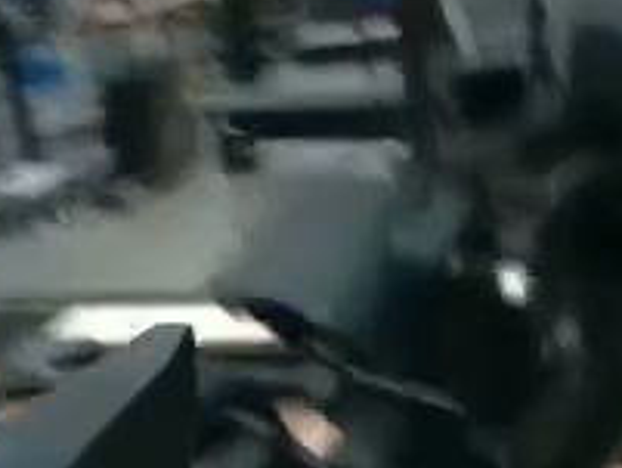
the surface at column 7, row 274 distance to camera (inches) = 147.1
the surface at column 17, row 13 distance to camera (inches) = 171.0
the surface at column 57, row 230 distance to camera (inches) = 163.5
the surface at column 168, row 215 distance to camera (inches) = 164.0
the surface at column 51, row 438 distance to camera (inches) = 3.1
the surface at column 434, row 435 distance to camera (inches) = 8.1
